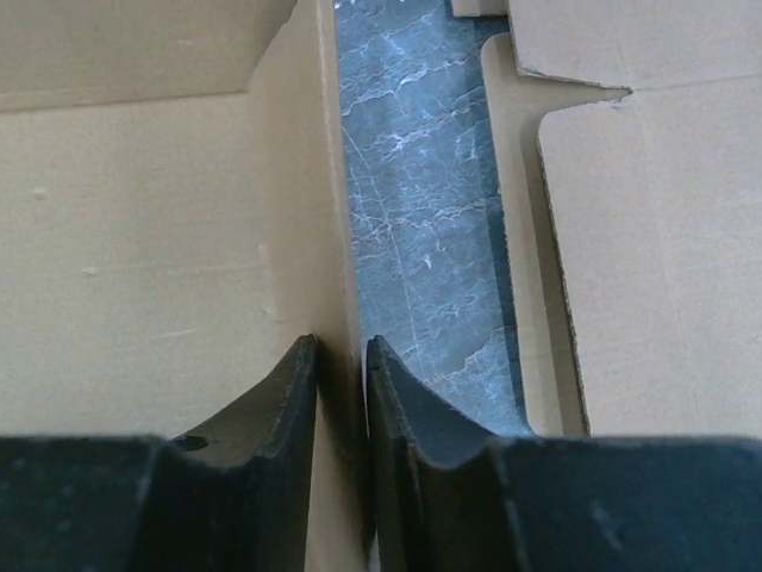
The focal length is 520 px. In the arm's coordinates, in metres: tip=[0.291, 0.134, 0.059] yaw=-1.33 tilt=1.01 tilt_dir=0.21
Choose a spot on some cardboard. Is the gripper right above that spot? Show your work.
Cardboard: pixel (101, 255)
Where the gripper would land: (335, 346)
Offset right in the image ≈ -0.087 m
Offset up in the image ≈ 0.034 m
Image right, in the arm's axes = (cos(yaw), sin(yaw)) = (cos(-1.33), sin(-1.33)) = (0.238, -0.971)
Image up, in the arm's axes = (-sin(yaw), cos(yaw)) = (0.971, 0.238)
Move = offset right × image right + offset up × image up = -0.087 × (0.238, -0.971) + 0.034 × (0.971, 0.238) = (0.012, 0.093) m
Goal = tip + move = (0.291, 0.134) + (0.012, 0.093) = (0.303, 0.227) m
Distance to move = √(0.012² + 0.093²) = 0.094 m
Lined up (within 0.02 m)? 0.094 ≥ 0.02, so no
